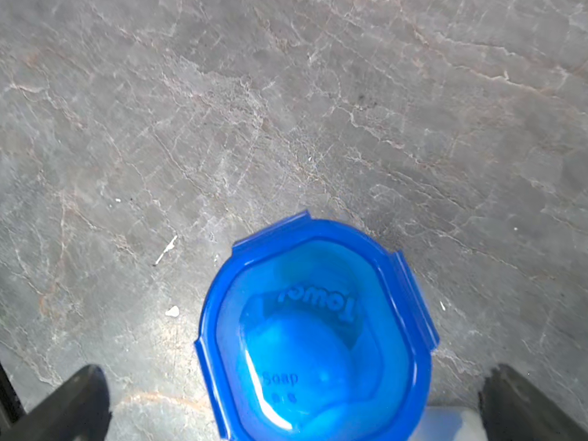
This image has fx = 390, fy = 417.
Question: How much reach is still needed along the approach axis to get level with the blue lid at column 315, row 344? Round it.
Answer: 0.04 m.

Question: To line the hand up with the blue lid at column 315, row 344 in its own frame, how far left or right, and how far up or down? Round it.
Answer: 0.01 m to the right, 0.03 m down.

